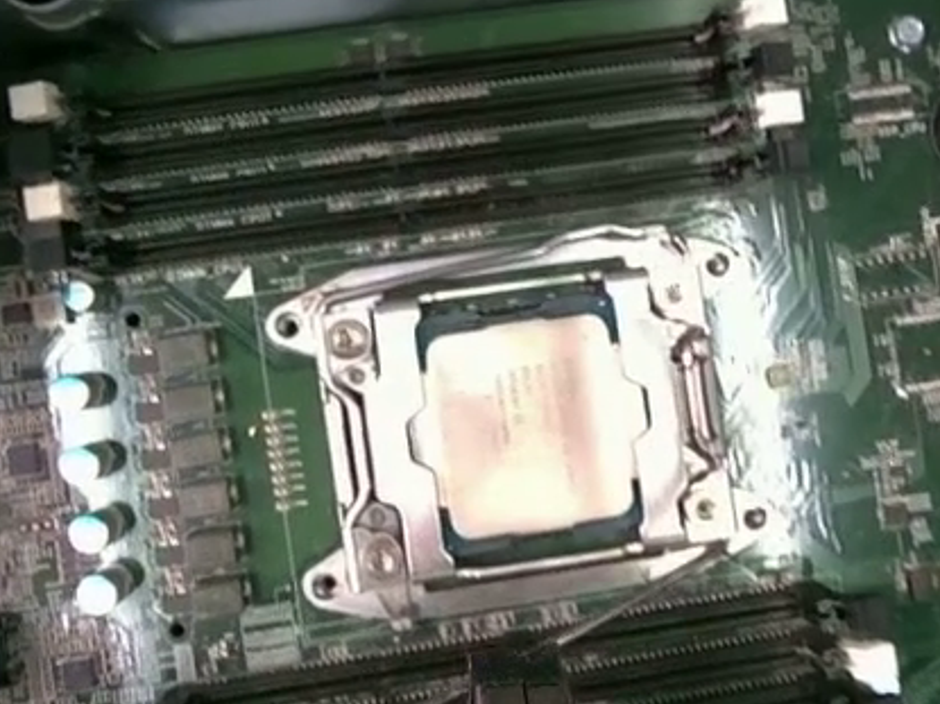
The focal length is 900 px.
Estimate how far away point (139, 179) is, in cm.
18.9
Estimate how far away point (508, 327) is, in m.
0.187
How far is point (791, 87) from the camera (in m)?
0.184
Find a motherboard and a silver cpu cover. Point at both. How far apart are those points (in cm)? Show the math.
Motherboard: pixel (678, 333), depth ~ 19.2 cm
Silver cpu cover: pixel (531, 424), depth ~ 18.6 cm
Gap across the image ~ 3.7 cm
Depth gap = 19.2 - 18.6 = 0.6 cm
Distance = sqrt(gap across the image**2 + depth gap**2) = sqrt(3.7**2 + 0.6**2) = 3.7 cm
